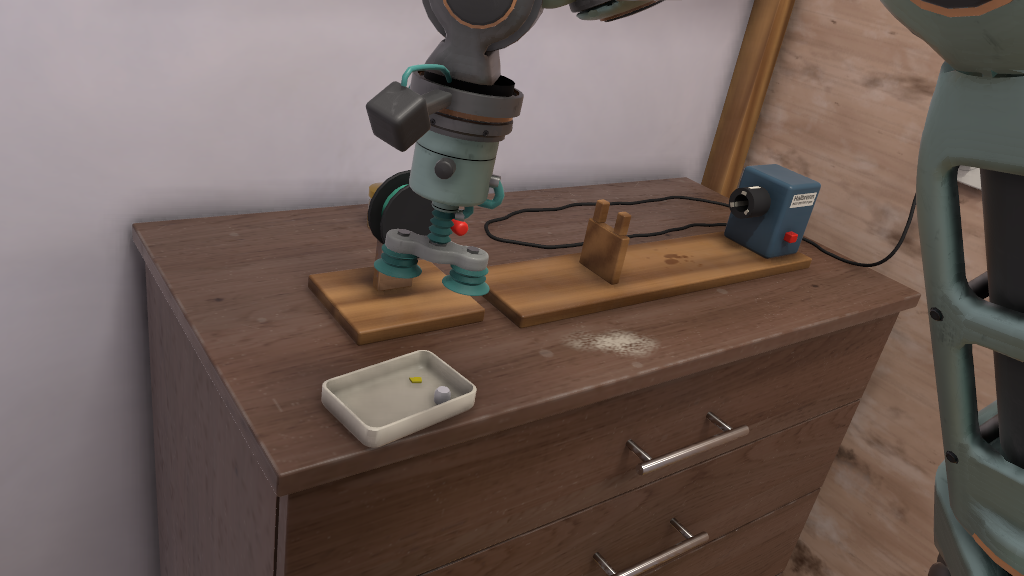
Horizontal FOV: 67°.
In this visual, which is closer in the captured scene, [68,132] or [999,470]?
[999,470]

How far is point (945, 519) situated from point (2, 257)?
86.2 cm

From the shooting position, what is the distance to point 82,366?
90.5 cm

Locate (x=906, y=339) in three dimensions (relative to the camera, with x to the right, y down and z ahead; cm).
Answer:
(60.0, 7.8, 118.4)

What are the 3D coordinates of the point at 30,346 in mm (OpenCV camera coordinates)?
(-532, 65, 860)

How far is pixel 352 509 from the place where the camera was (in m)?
0.625

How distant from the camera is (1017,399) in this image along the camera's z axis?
290 mm

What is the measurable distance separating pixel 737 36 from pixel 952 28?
3.756 feet

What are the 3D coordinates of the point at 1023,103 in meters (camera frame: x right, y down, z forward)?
(0.146, -0.053, 0.222)

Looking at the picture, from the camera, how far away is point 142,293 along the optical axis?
2.972 feet

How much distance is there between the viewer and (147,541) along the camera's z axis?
42.25 inches

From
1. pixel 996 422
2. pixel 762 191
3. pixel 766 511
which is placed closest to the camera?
pixel 996 422

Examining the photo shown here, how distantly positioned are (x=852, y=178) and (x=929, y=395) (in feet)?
1.146

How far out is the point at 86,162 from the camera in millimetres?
807

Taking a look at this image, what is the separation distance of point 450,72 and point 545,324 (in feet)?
1.318

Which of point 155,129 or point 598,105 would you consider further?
point 598,105

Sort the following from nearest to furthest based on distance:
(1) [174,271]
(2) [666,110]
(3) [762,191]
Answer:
(1) [174,271]
(3) [762,191]
(2) [666,110]

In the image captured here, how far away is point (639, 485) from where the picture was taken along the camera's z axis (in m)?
0.880

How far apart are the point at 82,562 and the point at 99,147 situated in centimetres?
57.2

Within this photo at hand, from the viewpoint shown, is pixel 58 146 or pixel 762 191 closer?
pixel 58 146

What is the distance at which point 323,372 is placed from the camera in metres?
0.667

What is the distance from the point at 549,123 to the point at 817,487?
696 millimetres

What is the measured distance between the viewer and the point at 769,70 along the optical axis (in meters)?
1.298
